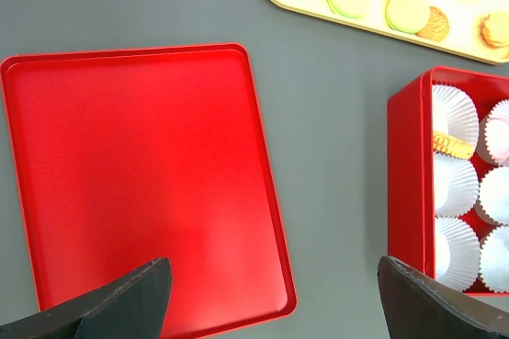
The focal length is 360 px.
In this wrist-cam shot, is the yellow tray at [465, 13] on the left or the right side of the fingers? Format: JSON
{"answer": "right"}
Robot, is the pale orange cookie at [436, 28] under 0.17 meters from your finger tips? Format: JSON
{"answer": false}
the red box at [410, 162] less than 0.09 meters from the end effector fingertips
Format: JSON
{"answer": false}
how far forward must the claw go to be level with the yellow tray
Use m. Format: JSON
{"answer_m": 0.354}
